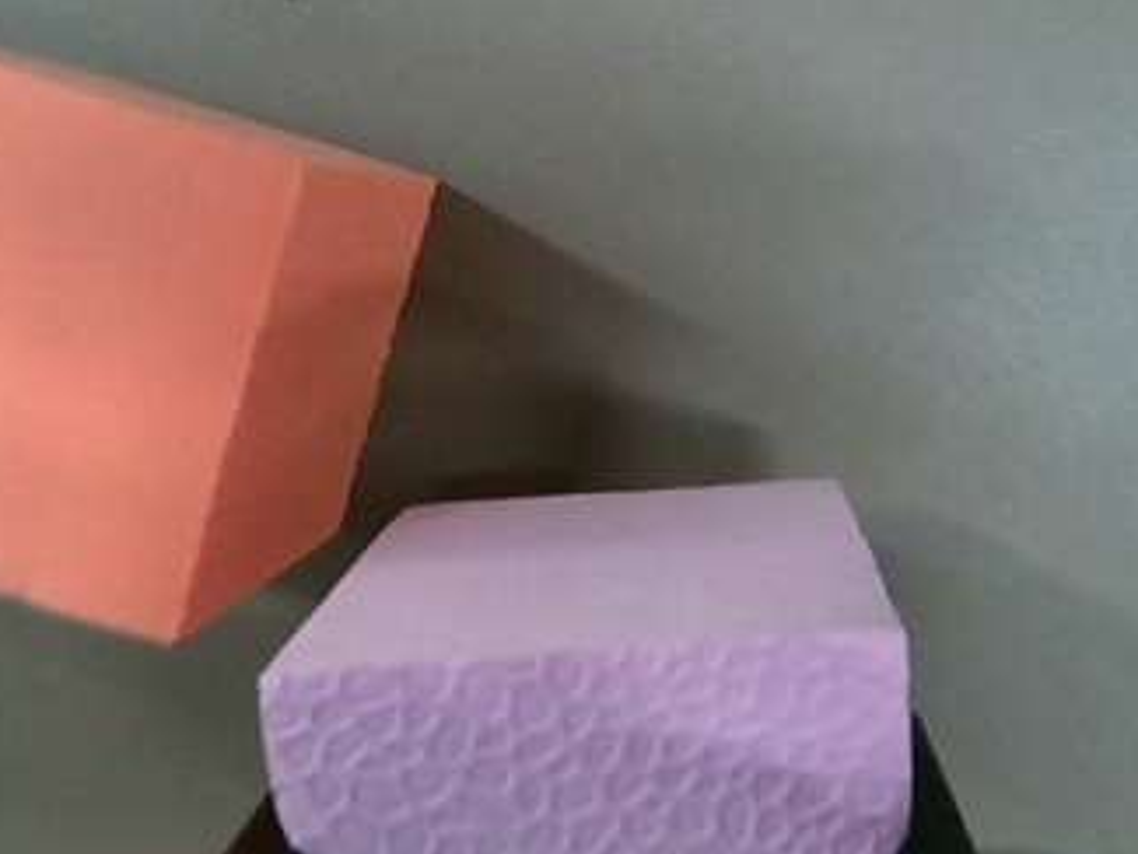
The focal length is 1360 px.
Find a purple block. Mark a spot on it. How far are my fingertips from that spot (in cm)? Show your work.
Where the fingertips would meet: pixel (623, 768), depth ≈ 16.4 cm
Purple block: pixel (590, 733), depth ≈ 13.2 cm
Ahead = object depth - fingertip depth = 13.2 - 16.4 = -3.2 cm
Right of the fingertips ≈ -0.1 cm
Down from the fingertips ≈ -1.5 cm
Total distance = √(ahead² + right² + down²) = √((-3.2)² + (-0.1)² + (-1.5)²) = 3.5 cm
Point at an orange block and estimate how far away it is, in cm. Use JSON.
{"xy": [61, 337], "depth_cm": 15.3}
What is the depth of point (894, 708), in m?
0.130
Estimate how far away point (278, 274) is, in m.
0.154
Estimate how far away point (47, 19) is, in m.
0.216
